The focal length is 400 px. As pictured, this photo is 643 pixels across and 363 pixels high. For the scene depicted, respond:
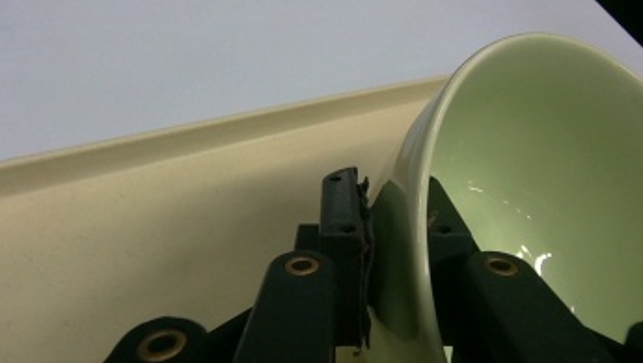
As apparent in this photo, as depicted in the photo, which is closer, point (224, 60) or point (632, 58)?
point (224, 60)

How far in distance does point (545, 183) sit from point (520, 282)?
0.418 feet

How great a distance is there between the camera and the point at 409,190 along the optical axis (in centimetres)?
8.1

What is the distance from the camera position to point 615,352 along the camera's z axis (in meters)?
0.059

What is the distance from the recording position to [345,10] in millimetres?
269

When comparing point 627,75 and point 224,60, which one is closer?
point 627,75

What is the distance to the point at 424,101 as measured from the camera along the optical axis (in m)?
0.238

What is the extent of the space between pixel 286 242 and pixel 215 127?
57 millimetres

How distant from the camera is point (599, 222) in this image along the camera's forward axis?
0.546ft

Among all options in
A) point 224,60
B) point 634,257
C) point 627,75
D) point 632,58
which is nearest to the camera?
point 627,75

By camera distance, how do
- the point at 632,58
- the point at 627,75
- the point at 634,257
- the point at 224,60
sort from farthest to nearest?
the point at 632,58, the point at 224,60, the point at 634,257, the point at 627,75

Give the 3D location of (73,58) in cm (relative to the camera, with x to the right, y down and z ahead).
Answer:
(-11.0, -5.4, 18.3)

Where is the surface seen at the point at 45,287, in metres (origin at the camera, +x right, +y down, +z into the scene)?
(-0.087, 0.034, 0.129)

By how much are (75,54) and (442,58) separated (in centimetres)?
21.7

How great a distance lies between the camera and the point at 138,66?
0.192 metres

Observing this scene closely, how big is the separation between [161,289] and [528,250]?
155 millimetres

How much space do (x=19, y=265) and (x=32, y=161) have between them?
0.114 feet

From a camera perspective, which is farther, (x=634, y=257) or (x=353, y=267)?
(x=634, y=257)

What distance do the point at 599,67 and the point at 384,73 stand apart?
0.423 feet

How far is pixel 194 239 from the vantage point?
15.2cm

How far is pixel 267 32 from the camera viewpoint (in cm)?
23.3

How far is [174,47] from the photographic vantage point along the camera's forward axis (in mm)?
205

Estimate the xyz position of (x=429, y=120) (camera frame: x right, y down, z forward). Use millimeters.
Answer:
(24, -14, 89)
